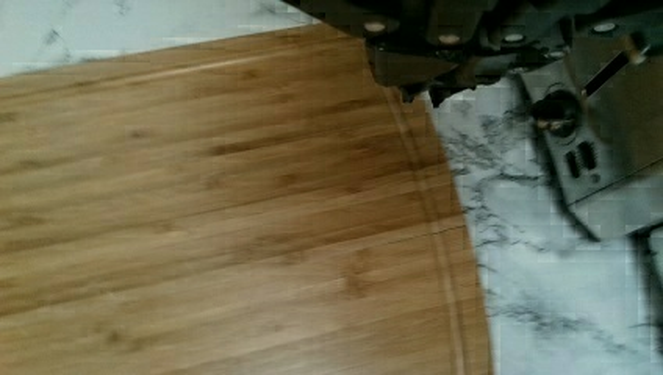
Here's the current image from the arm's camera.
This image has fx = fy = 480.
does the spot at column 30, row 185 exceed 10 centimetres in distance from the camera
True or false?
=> true
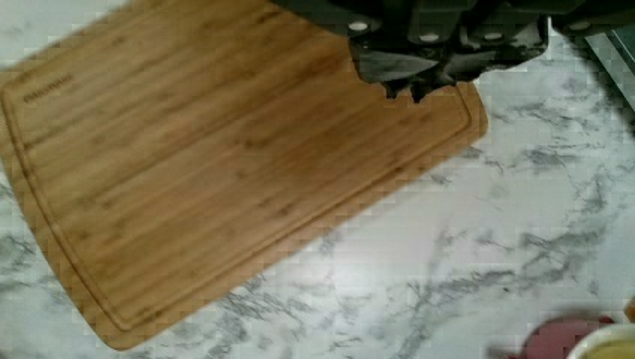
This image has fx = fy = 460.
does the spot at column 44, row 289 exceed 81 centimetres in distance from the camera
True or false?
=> false
